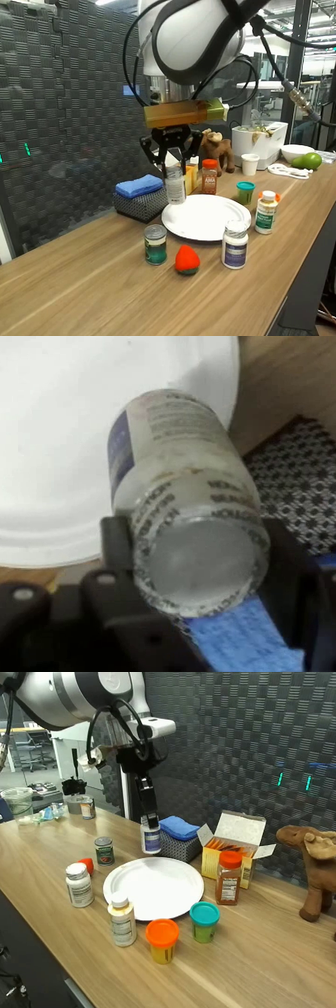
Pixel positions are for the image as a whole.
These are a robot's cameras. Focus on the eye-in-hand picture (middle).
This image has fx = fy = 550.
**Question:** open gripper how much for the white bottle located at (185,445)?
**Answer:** About 3.8 cm, judging by the image.

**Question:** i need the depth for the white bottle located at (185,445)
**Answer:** Approximately 16.5 cm.

